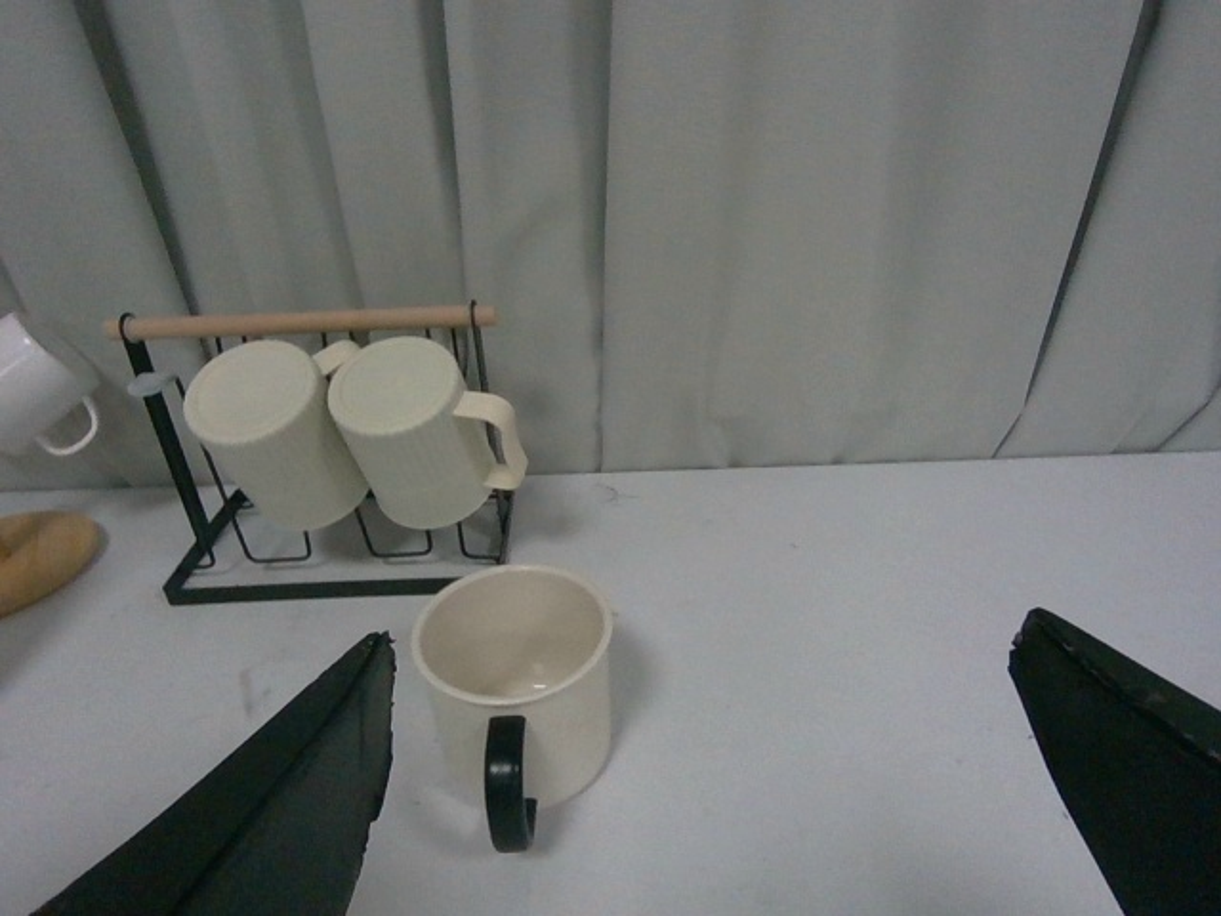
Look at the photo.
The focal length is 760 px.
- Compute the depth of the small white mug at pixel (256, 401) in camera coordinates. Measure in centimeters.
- around 41.6 cm
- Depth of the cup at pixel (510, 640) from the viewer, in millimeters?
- around 408 mm
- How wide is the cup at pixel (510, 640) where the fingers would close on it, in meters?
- around 0.083 m
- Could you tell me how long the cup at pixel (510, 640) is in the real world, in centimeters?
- around 13.3 cm
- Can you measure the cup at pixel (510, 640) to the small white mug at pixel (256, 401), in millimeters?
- around 191 mm
